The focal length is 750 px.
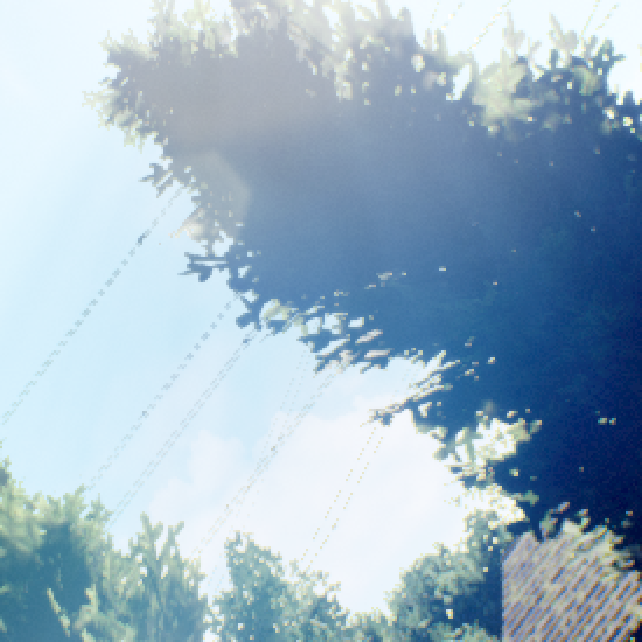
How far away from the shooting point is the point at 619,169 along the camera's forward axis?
6.09m

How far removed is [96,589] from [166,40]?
6167 millimetres

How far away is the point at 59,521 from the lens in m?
7.27

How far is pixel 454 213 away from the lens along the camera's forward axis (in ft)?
24.4

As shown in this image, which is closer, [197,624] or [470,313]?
[470,313]

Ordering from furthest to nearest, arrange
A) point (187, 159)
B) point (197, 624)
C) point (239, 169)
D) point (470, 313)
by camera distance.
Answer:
1. point (187, 159)
2. point (197, 624)
3. point (239, 169)
4. point (470, 313)

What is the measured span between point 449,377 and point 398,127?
88.7 inches

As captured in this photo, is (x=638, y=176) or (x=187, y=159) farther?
(x=187, y=159)

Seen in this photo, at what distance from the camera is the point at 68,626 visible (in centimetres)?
714

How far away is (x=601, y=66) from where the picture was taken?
22.5 feet

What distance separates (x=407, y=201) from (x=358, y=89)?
109 cm

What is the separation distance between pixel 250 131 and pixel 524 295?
322 centimetres

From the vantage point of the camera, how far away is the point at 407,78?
7.53 metres

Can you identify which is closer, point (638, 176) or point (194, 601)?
point (638, 176)

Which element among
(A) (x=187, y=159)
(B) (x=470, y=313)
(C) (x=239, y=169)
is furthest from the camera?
(A) (x=187, y=159)

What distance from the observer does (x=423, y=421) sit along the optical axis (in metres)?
7.30

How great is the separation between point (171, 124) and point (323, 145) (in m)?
2.71

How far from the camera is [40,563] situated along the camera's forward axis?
24.7 ft

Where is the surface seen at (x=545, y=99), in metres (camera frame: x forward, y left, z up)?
(5.72, -1.53, 1.61)

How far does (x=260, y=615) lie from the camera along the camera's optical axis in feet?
259

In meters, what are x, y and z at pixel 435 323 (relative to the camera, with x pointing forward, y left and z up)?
(6.89, -0.93, 0.00)

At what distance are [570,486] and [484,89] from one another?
9.98 ft

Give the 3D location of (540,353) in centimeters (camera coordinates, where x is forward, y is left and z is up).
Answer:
(622, -162, -24)
